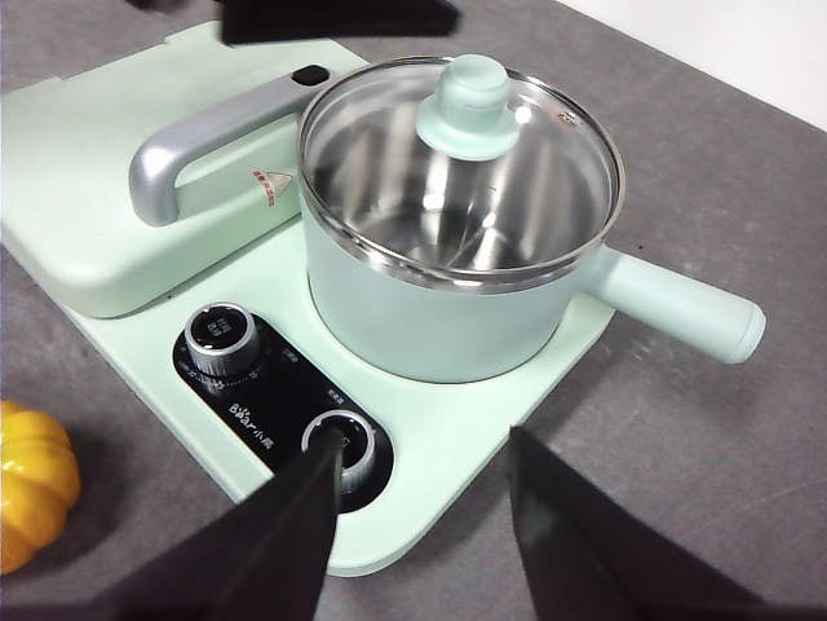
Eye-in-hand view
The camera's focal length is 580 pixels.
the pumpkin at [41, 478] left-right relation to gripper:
left
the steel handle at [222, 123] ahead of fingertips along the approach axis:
21.5 cm
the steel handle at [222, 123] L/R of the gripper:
left
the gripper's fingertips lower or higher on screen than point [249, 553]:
higher
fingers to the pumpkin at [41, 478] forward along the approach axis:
11.7 cm
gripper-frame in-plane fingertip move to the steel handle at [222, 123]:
left 10.5 cm, up 5.2 cm
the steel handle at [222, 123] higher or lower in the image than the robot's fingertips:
higher
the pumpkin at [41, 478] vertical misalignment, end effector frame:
down 9.6 cm
